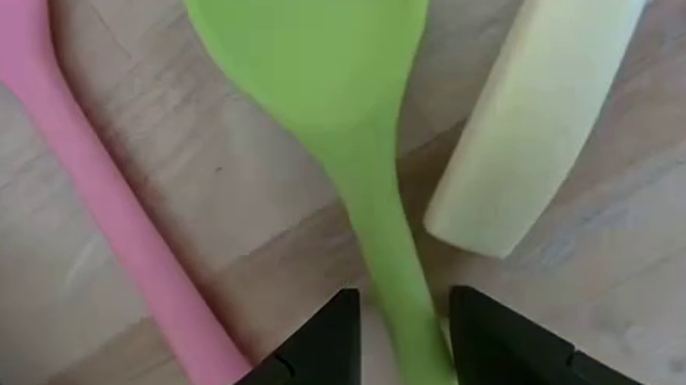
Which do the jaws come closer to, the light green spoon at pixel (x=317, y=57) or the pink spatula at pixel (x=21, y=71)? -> the light green spoon
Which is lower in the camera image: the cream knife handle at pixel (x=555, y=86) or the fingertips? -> the fingertips
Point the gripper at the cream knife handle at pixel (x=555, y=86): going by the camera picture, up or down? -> up
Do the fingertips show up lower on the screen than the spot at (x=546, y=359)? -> no
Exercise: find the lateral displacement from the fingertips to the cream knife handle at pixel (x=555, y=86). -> right by 2.8 cm
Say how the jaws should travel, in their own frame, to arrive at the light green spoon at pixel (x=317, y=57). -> left by 1.7 cm / up by 5.1 cm / forward by 0.8 cm
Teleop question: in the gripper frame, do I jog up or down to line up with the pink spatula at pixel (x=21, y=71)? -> up
